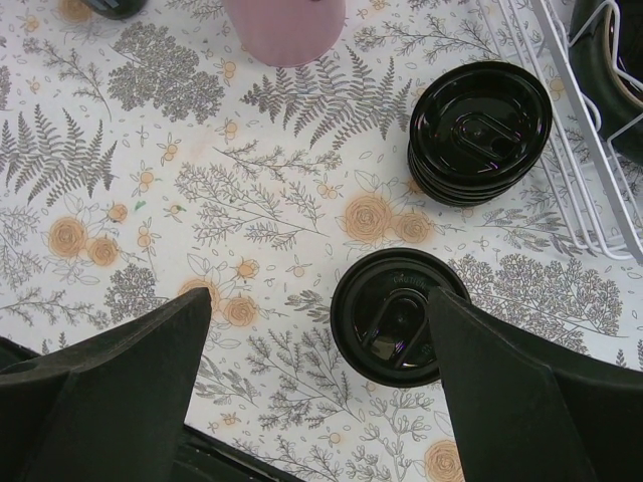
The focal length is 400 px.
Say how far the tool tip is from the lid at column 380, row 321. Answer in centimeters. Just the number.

10.2

